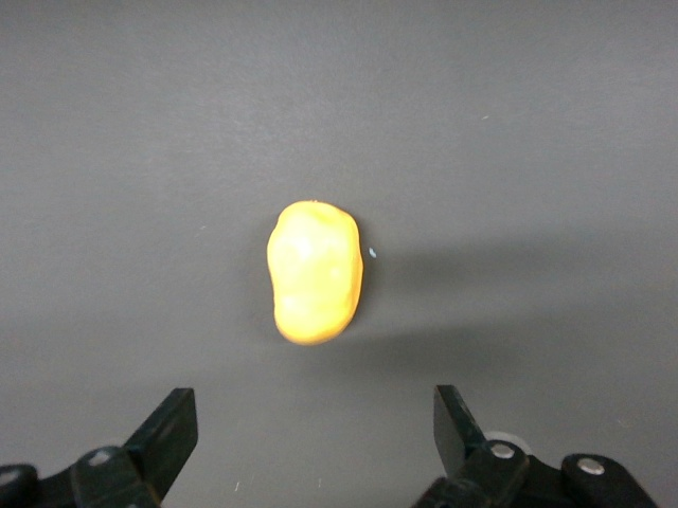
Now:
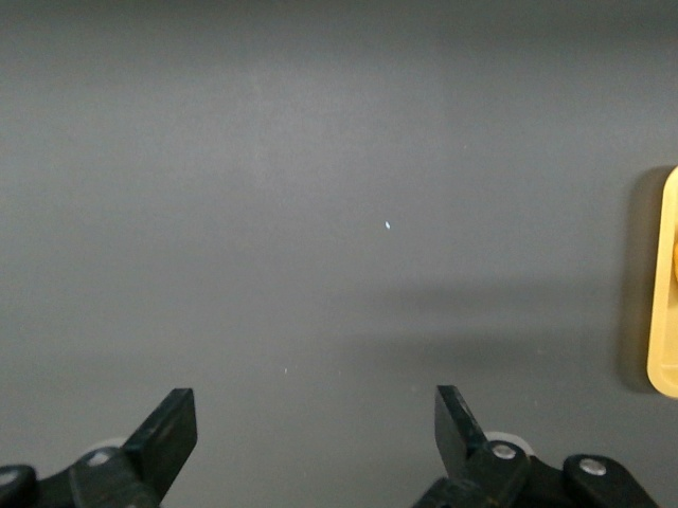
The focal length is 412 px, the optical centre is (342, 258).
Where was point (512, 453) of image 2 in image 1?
on the gripper
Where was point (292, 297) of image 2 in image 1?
[232, 375]
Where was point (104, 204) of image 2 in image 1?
out of view
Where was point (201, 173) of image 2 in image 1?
[62, 192]
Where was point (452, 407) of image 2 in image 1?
on the gripper
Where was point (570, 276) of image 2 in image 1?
[663, 304]
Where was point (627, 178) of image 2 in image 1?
out of view
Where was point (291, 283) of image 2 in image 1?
[227, 353]
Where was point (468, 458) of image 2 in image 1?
on the gripper
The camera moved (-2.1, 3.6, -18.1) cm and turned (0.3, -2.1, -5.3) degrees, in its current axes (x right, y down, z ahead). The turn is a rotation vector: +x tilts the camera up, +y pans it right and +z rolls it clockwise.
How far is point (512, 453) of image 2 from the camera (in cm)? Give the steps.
Match in image 1: it moves with the camera, so can't triangulate
Depth ≈ 10.4 cm
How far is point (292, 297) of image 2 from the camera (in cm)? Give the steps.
Match in image 1: (232, 375)
Lens distortion: small
With the camera's turn undone = (232, 375) rotated by (-0.3, 2.1, 5.3) degrees = (238, 366)
Parallax in y = 366 - 297 = 69 px
Pixels from centre = 366 - 258 = 108 px
Depth = (focal length · move down - pixels from centre · move ahead) / parallax = (412 · 3.6 - 108 · (-18.1)) / 69 = (1483.2 - (-1954.8)) / 69 = 3438 / 69 = 49.8 cm
